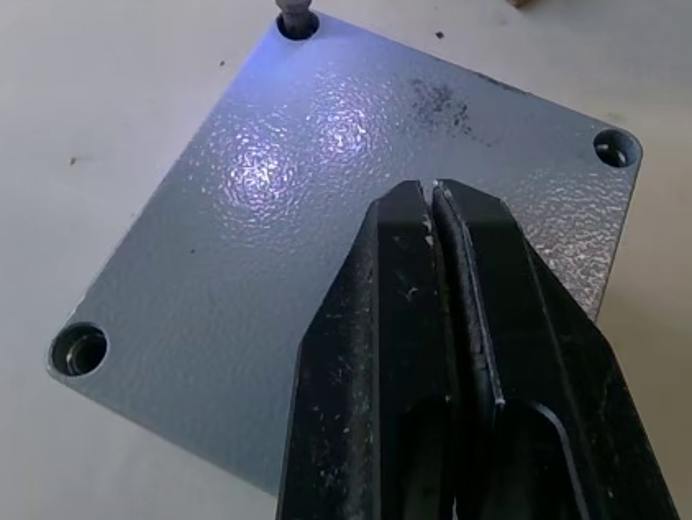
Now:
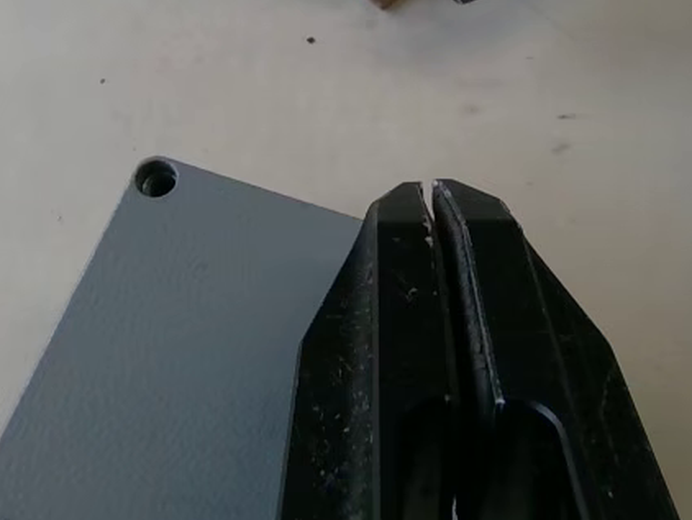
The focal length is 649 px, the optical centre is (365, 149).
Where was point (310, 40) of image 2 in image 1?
[439, 34]
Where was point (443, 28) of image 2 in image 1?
[581, 31]
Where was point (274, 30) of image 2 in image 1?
[401, 22]
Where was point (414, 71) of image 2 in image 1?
[549, 73]
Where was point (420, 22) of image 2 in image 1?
[556, 23]
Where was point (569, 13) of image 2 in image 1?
out of view
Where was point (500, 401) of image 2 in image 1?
on the gripper
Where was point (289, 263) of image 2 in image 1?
hidden
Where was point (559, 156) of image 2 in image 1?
out of view
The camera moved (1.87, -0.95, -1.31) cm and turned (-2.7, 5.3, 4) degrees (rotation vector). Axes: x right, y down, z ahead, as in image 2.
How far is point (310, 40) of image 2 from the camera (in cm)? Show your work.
Match in image 1: (439, 34)
Lens distortion: small
Corrected for the turn = (439, 34) rotated by (2.7, -5.3, -4) degrees = (370, 0)
Parallax in x = 370 - 310 = 60 px
Pixels from centre = 370 - 365 = 5 px
Depth = (focal length * move right - pixels from centre * move ahead) / parallax = (649 * 1.87 - 5 * (-1.31)) / 60 = (1213.63 - (-6.55)) / 60 = 1220.18 / 60 = 20.3 cm
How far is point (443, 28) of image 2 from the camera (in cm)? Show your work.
Match in image 1: (581, 31)
Lens distortion: small
Corrected for the turn = (581, 31) rotated by (2.7, -5.3, -4) degrees = (508, -10)
Parallax in x = 508 - 443 = 65 px
Pixels from centre = 508 - 365 = 143 px
Depth = (focal length * move right - pixels from centre * move ahead) / parallax = (649 * 1.87 - 143 * (-1.31)) / 65 = (1213.63 - (-187.33)) / 65 = 1400.96 / 65 = 21.6 cm
